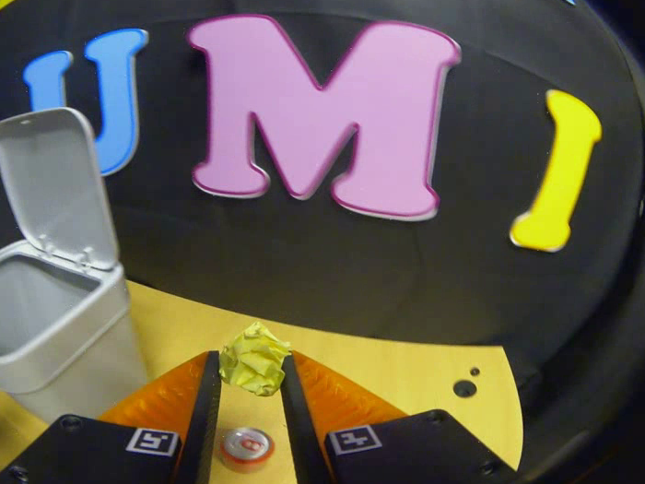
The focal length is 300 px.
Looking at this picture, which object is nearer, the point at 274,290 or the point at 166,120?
the point at 166,120

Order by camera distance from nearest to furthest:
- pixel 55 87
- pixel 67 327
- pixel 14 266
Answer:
pixel 67 327 → pixel 14 266 → pixel 55 87

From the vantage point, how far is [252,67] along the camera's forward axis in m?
0.321

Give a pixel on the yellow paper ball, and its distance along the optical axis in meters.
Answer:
(254, 359), 0.131 meters

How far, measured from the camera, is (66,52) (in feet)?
0.810

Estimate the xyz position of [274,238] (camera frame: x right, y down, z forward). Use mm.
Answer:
(-79, -7, 478)

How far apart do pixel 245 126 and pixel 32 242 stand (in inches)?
13.60

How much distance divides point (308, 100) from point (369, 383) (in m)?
0.536

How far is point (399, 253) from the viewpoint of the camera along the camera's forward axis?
18.85 inches

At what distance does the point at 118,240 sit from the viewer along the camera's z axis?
0.504m

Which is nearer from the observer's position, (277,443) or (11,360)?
(11,360)

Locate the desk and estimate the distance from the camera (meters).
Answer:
(401, 370), 0.536 meters

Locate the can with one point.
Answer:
(246,447)

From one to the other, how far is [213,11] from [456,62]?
0.349 m

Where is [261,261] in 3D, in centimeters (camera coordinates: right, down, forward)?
(-10.7, 3.9, 51.1)

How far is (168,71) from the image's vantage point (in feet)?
1.054

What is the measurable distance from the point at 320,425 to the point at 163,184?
47.2 centimetres

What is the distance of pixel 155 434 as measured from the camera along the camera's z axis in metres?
0.056

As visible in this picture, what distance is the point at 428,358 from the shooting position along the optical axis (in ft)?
1.879

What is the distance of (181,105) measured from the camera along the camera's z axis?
0.352 meters
